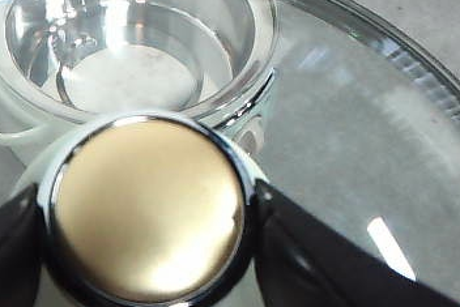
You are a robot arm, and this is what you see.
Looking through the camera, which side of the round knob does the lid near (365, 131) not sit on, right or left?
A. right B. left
B. left
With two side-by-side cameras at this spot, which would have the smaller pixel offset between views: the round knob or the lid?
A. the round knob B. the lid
B. the lid
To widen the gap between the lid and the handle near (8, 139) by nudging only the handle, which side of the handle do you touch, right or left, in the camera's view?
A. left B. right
B. right
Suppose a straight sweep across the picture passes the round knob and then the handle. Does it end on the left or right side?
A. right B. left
B. left
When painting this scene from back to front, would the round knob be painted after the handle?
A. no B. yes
B. yes
